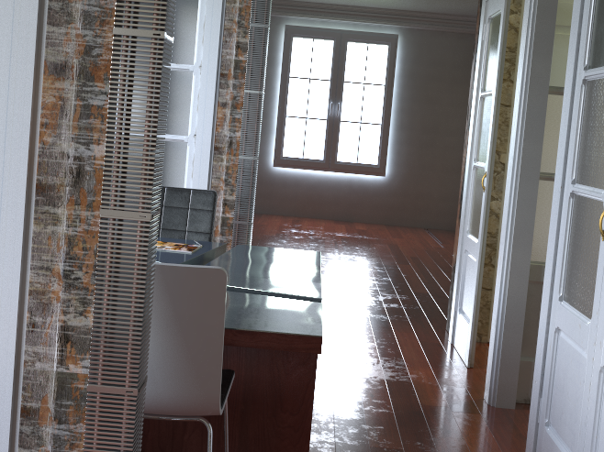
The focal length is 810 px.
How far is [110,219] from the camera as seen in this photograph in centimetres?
180

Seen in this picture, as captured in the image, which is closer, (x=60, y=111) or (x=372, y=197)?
(x=60, y=111)

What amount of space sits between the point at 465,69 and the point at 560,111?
7.49 m

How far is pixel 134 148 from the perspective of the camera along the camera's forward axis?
1.77 metres

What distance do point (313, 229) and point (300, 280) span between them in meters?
6.84

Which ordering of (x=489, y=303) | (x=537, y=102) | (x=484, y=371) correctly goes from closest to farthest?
(x=537, y=102) → (x=484, y=371) → (x=489, y=303)

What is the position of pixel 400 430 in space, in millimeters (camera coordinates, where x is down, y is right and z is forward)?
(908, 439, 3680)

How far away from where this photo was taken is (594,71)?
2.91 metres

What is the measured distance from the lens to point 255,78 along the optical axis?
15.8 feet

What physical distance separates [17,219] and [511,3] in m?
4.07

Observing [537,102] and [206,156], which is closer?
[537,102]

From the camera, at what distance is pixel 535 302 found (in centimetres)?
415

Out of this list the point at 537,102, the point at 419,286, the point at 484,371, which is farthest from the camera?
the point at 419,286

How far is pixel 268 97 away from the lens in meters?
11.4

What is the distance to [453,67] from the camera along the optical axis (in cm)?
1126

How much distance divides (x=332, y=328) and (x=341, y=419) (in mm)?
1646

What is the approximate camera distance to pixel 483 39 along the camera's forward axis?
197 inches

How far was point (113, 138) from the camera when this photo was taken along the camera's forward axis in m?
1.79

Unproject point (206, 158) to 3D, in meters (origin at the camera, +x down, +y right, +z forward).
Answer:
(-0.41, -0.58, 4.92)

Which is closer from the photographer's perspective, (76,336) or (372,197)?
(76,336)

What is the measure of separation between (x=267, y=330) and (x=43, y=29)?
121 cm

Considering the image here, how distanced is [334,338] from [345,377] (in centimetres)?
76

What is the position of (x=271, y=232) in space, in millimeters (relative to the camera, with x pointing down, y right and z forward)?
(73, -366, 9704)
